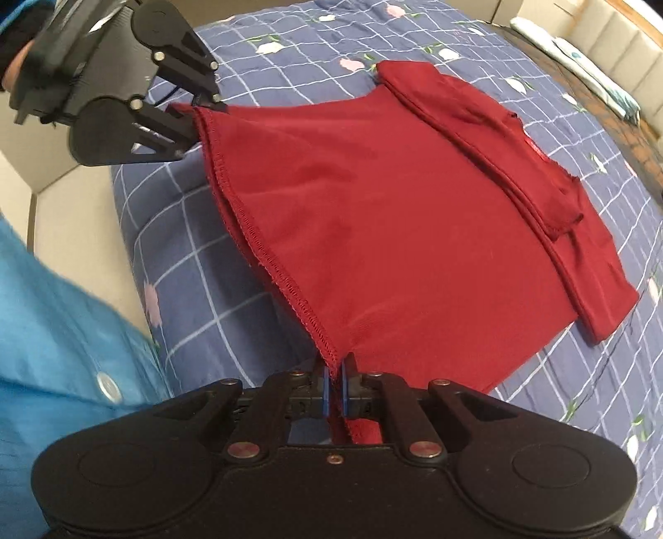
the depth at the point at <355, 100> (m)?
0.375 metres
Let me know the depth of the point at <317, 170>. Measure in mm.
284 millimetres
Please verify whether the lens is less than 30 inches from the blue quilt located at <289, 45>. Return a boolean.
true
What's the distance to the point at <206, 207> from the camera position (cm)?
28.9 centimetres
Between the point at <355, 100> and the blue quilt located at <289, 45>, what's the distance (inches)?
8.9 inches
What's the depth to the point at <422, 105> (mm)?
387 millimetres
